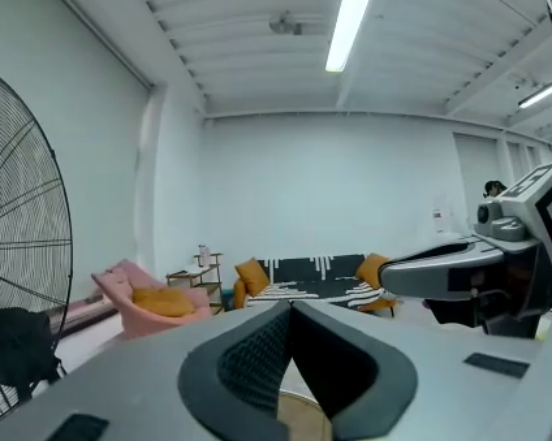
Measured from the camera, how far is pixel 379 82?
211.3 centimetres

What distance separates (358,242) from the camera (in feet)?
8.345

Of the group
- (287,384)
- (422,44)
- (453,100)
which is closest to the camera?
(287,384)

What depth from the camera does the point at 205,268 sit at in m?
2.026

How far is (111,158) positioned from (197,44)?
4.685ft

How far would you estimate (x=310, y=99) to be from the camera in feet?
8.353

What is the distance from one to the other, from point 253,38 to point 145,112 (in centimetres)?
134.0

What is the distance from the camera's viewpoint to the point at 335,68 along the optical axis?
1.540 meters

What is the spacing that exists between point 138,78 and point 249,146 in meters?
1.606

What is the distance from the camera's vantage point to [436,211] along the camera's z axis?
2129 millimetres

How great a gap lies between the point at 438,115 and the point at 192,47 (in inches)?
145.73

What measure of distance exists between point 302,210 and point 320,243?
20.31 inches

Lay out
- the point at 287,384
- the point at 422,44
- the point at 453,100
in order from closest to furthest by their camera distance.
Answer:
the point at 287,384, the point at 422,44, the point at 453,100

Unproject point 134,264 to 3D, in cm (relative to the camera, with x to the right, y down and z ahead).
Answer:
(-112.2, 36.1, 139.5)

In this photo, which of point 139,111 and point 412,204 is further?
point 412,204

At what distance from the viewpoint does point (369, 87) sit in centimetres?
225.6

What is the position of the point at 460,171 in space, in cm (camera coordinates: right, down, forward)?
(310.6, -80.3, 247.7)

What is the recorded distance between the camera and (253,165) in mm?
2668

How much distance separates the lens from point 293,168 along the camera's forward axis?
2637 millimetres

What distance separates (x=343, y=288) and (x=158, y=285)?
1796 millimetres

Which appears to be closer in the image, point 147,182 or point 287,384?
point 287,384

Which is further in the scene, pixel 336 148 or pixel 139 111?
pixel 336 148

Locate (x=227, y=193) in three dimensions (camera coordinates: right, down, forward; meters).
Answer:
(-0.674, -0.372, 2.665)
